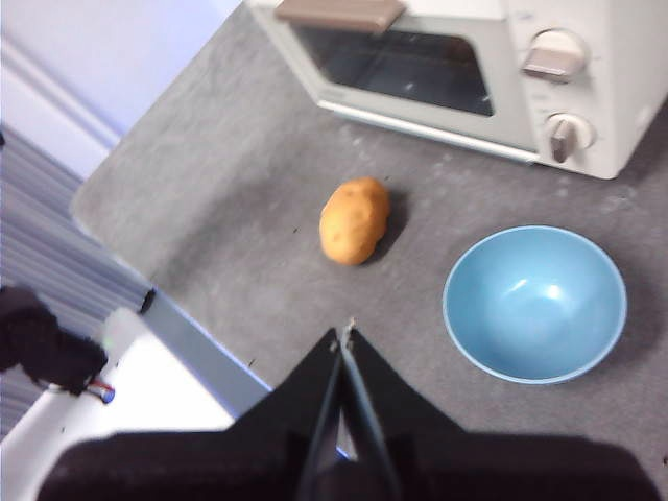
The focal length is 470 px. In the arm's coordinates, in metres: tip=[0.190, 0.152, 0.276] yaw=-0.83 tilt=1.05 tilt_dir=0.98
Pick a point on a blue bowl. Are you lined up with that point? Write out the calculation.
Blue bowl: at (534, 296)
Going straight down, the gripper lands at: (483, 496)
Offset right in the image ≈ 0.067 m
Offset up in the image ≈ 0.141 m
Image right, in the arm's axes = (cos(yaw), sin(yaw)) = (cos(-0.83), sin(-0.83)) = (0.675, -0.738)
Image up, in the arm's axes = (-sin(yaw), cos(yaw)) = (0.738, 0.675)
Move = offset right * image right + offset up * image up = 0.067 * (0.675, -0.738) + 0.141 * (0.738, 0.675) = (0.149, 0.046) m
Goal = tip + move = (0.190, 0.152) + (0.149, 0.046) = (0.339, 0.198) m
Length of the move = sqrt(0.149^2 + 0.046^2) = 0.156 m
Lined up (within 0.02 m)? 0.156 >= 0.02, so no
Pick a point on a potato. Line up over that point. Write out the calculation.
Potato: at (353, 216)
Going straight down, the gripper lands at: (483, 496)
Offset right in the image ≈ -0.075 m
Offset up in the image ≈ 0.232 m
Image right, in the arm's axes = (cos(yaw), sin(yaw)) = (cos(-0.83), sin(-0.83)) = (0.675, -0.738)
Image up, in the arm's axes = (-sin(yaw), cos(yaw)) = (0.738, 0.675)
Move = offset right * image right + offset up * image up = -0.075 * (0.675, -0.738) + 0.232 * (0.738, 0.675) = (0.121, 0.212) m
Goal = tip + move = (0.190, 0.152) + (0.121, 0.212) = (0.311, 0.364) m
Length of the move = sqrt(0.121^2 + 0.212^2) = 0.244 m
Lined up to begin with (within 0.02 m)? 0.244 >= 0.02, so no
